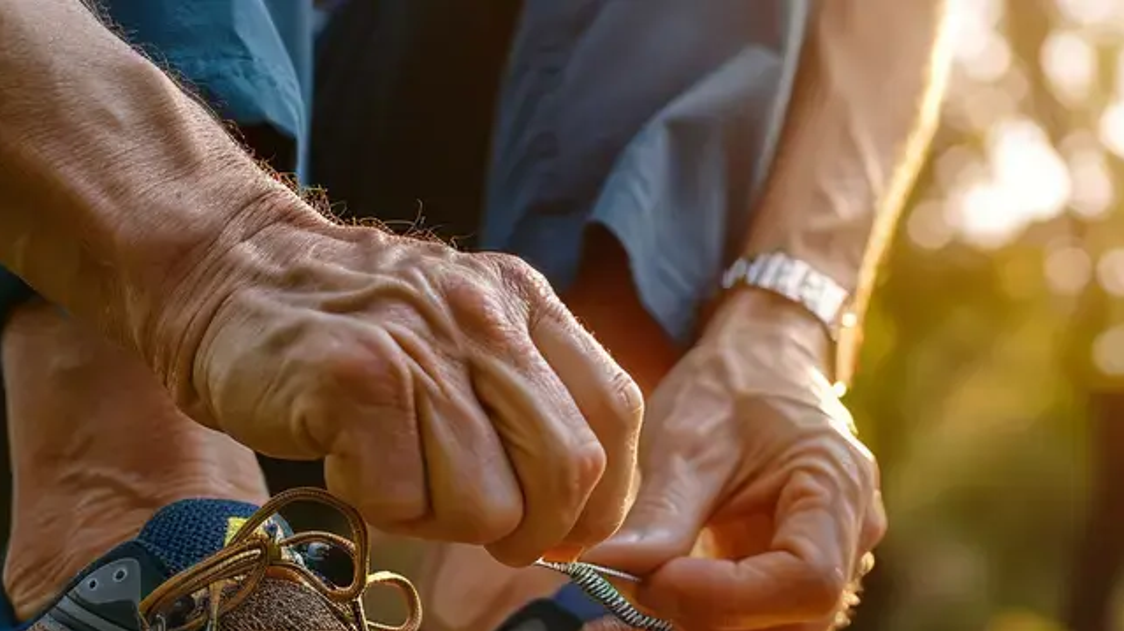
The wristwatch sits 108.3 cm from the camera.
